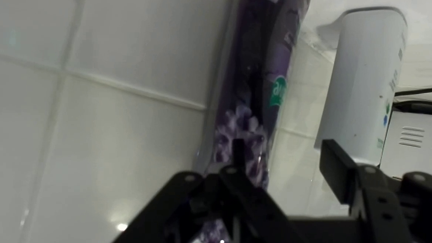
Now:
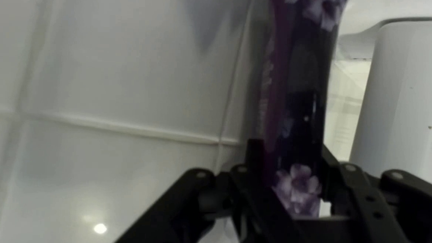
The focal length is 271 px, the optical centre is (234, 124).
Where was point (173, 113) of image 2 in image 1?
[169, 82]
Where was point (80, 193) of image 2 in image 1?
[101, 132]
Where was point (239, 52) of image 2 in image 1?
[224, 39]
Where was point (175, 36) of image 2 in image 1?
[170, 24]
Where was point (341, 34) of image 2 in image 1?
[316, 24]
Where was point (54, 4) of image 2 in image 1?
[86, 0]
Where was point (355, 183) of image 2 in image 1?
on the gripper
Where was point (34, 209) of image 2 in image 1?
[71, 137]
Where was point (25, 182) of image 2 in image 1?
[66, 118]
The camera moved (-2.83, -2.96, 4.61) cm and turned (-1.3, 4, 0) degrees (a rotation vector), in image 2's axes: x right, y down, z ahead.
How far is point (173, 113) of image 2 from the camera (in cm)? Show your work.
Same point in image 1: (169, 82)
Lens distortion: small
With the camera's turn undone = (169, 82) rotated by (1.3, -4, 0) degrees = (148, 75)
Parallax in y = 75 - 113 = -38 px
Pixels from centre = 75 - 124 = -49 px
Depth = (focal length × move down - pixels from centre × move ahead) / parallax = (271 × (-2.96) - (-49) × 4.61) / (-38) = (-802.16 - (-225.89)) / (-38) = -576.27 / (-38) = 15.2 cm
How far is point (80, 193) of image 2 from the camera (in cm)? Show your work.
Same point in image 1: (101, 132)
Lens distortion: small
With the camera's turn undone = (101, 132) rotated by (1.3, -4, 0) degrees = (77, 126)
Parallax in y = 126 - 193 = -67 px
Pixels from centre = 126 - 124 = 2 px
Depth = (focal length × move down - pixels from centre × move ahead) / parallax = (271 × (-2.96) - 2 × 4.61) / (-67) = (-802.16 - 9.22) / (-67) = -811.38 / (-67) = 12.1 cm
